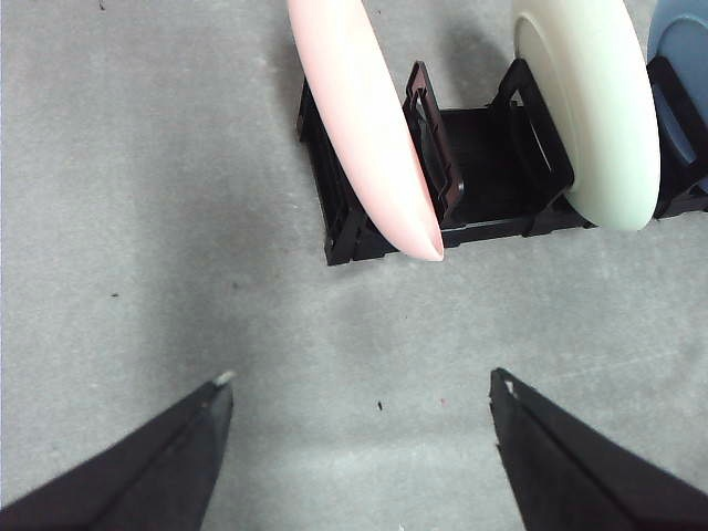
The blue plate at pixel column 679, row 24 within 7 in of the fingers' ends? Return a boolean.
False
